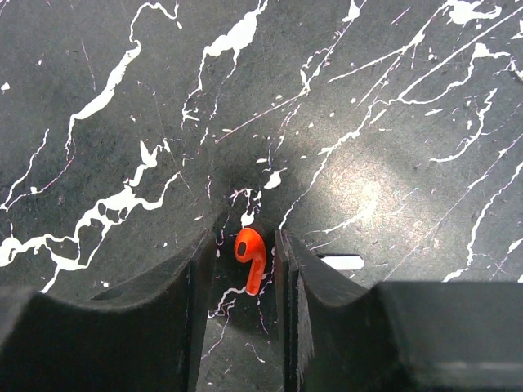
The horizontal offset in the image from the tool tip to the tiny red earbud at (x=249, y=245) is 0.2 cm to the right.
